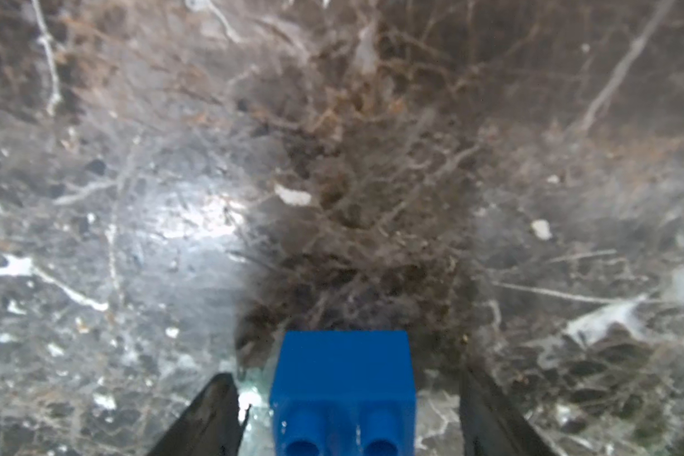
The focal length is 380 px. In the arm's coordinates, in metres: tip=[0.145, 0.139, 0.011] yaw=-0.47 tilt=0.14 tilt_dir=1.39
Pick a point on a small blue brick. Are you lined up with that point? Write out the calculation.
Small blue brick: pixel (342, 394)
Going straight down, the gripper lands at: (352, 391)
Error right in the picture ≈ -0.002 m
Error up in the picture ≈ 0.009 m
Picture right, in the arm's axes = (cos(yaw), sin(yaw)) = (cos(-0.47), sin(-0.47)) = (0.892, -0.453)
Picture up, in the arm's axes = (-sin(yaw), cos(yaw)) = (0.453, 0.892)
Move = error right · picture right + error up · picture up = -0.002 · (0.892, -0.453) + 0.009 · (0.453, 0.892) = (0.002, 0.009) m
New position = tip + move = (0.145, 0.139) + (0.002, 0.009) = (0.147, 0.148) m
Length of the move = √(0.002² + 0.009²) = 0.009 m
Lined up (within 0.02 m)? 0.009 < 0.02, so yes
